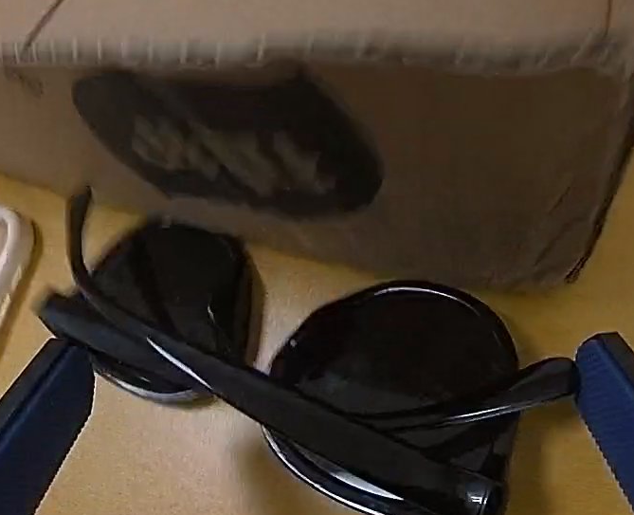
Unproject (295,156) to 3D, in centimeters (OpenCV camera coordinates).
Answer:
(-0.4, -1.6, 9.3)

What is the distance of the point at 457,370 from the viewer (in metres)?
0.122

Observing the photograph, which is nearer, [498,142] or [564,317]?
[498,142]

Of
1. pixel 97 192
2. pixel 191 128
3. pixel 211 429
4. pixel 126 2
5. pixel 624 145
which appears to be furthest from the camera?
pixel 126 2

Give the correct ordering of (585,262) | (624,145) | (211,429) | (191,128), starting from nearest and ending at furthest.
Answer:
(624,145)
(191,128)
(585,262)
(211,429)

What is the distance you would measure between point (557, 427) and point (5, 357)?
0.171m

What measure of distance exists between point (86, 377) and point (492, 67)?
0.323ft

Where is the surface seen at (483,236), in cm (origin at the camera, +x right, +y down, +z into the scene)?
(3.0, -0.3, 10.3)

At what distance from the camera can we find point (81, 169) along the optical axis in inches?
5.96

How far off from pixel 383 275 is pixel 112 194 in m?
0.084

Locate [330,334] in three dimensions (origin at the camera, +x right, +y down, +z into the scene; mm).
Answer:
(3, 18, 136)

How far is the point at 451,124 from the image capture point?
0.233 feet

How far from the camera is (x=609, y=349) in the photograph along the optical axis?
99mm

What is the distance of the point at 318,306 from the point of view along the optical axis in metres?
0.148

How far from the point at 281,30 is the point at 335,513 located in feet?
0.495

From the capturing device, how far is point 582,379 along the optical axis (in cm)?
10.7

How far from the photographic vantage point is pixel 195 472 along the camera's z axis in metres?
0.141

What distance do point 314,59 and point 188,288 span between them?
10.2 centimetres

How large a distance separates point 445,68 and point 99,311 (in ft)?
0.390

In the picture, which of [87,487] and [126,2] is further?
[126,2]

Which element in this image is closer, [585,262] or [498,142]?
[498,142]

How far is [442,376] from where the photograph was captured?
4.84 inches

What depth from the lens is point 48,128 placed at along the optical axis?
126mm
